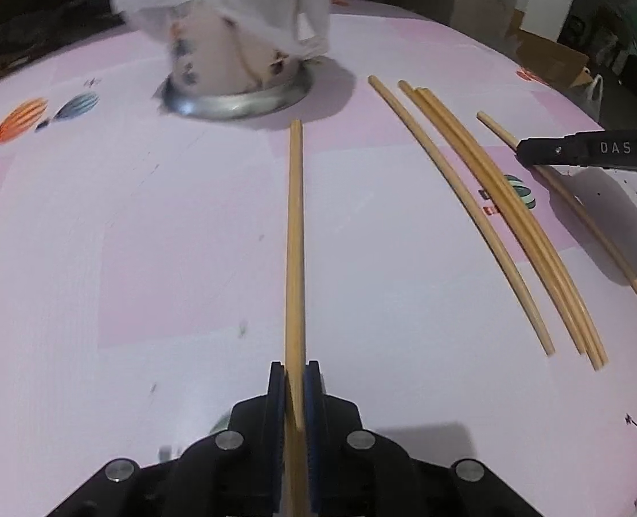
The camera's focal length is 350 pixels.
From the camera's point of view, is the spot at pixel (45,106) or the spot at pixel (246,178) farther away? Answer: the spot at pixel (45,106)
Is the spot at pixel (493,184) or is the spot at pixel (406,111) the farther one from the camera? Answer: the spot at pixel (406,111)
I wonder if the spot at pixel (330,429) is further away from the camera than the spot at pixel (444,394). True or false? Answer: false
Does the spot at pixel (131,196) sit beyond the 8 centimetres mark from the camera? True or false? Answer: true
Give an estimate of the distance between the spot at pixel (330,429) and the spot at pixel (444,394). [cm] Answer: 7.0 centimetres
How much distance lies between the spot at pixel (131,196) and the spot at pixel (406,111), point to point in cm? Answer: 19.3 centimetres
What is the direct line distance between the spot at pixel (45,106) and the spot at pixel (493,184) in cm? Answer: 38.2 centimetres
